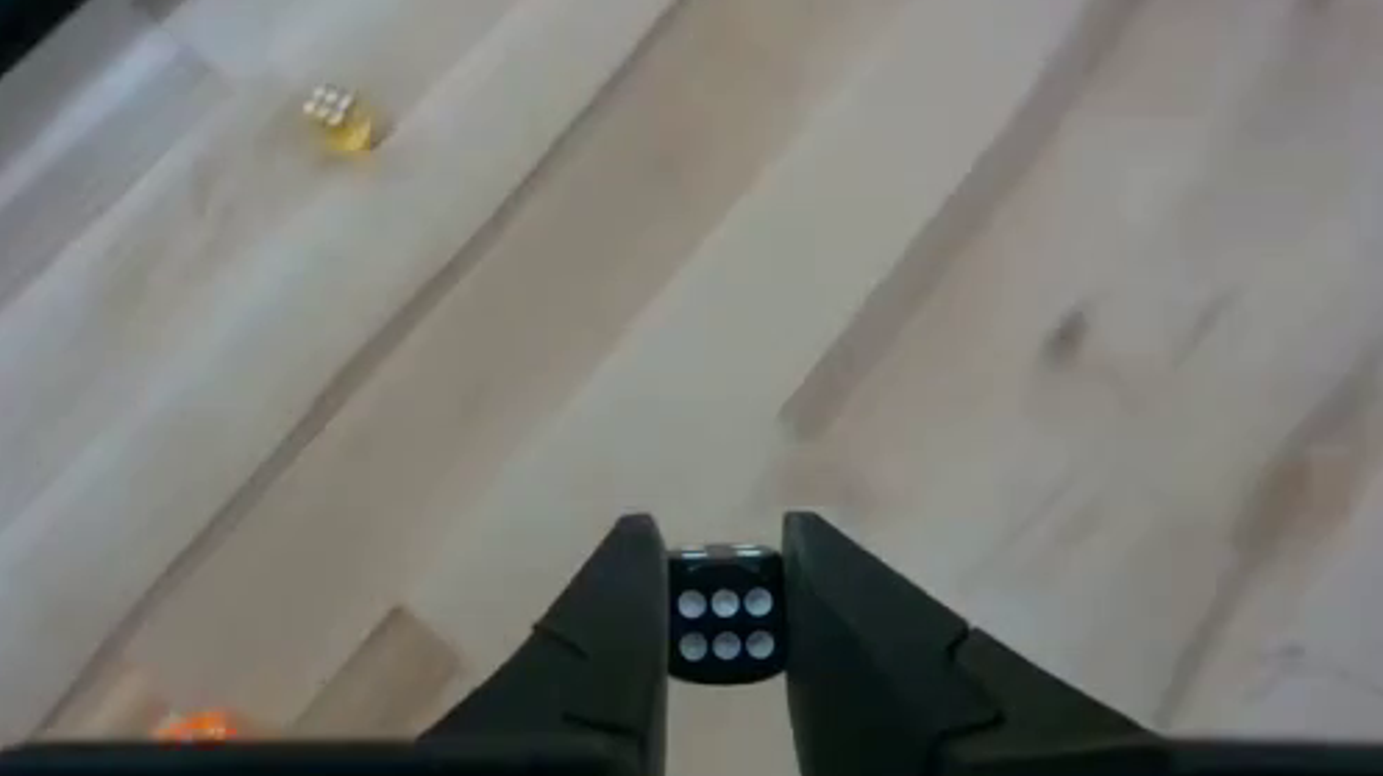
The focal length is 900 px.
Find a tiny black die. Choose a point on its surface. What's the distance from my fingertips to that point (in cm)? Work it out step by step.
Where the fingertips would meet: at (728, 549), depth ~ 11.0 cm
Tiny black die: at (724, 621), depth ~ 10.2 cm
Forward = object depth - fingertip depth = 10.2 - 11.0 = -0.8 cm
Right of the fingertips ~ -0.1 cm
Down from the fingertips ~ 0.7 cm
Straight-line distance = sqrt(forward**2 + right**2 + down**2) = sqrt((-0.8)**2 + (-0.1)**2 + 0.7**2) = 1.1 cm
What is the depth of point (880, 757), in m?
0.069
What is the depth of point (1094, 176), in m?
0.252
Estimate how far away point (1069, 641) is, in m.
0.221
